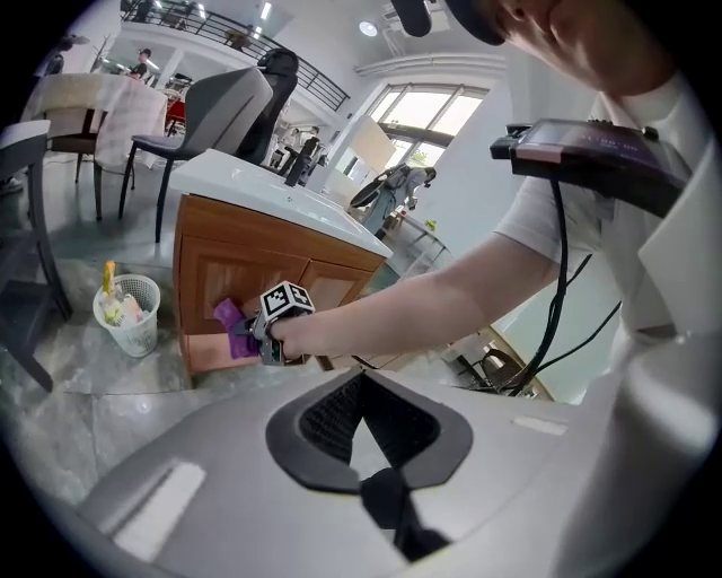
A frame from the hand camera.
(1) What's the depth of the cloth near (240,347) in this frame?
A) 0.20 meters
B) 0.33 meters
C) 0.53 meters
Solution: B) 0.33 meters
(2) How far do you reckon the cloth near (240,347) is from the point at (415,141)?
A) 2.57 meters
B) 4.68 meters
Solution: B) 4.68 meters
(3) How much further from the camera does the point at (345,129) appear to be than the point at (491,171)?
A) 4.06 meters
B) 2.04 meters
Solution: B) 2.04 meters
(4) Could you estimate how much farther the point at (415,141) is from the camera than the point at (468,168)?
A) 0.45 meters
B) 0.23 meters
C) 0.88 meters
D) 1.72 meters
Solution: C) 0.88 meters
(5) How far from the point at (426,368) is the point at (345,129)?
A) 24.92 meters
B) 49.86 meters
C) 12.46 meters
D) 6.23 meters
Solution: D) 6.23 meters
(6) Compute the depth of the point at (426,368) in camera coordinates.
A) 0.82 meters
B) 1.68 meters
C) 7.14 meters
D) 3.47 meters
Solution: B) 1.68 meters
(7) Now find how far the point at (423,159) is from the point at (491,171).
A) 0.91 meters
B) 0.31 meters
C) 1.56 meters
D) 0.53 meters
Solution: C) 1.56 meters
(8) Distance of the point at (384,278) relative to the point at (468,168)?
A) 2.38 meters
B) 4.74 meters
C) 1.20 meters
D) 0.60 meters
Solution: A) 2.38 meters
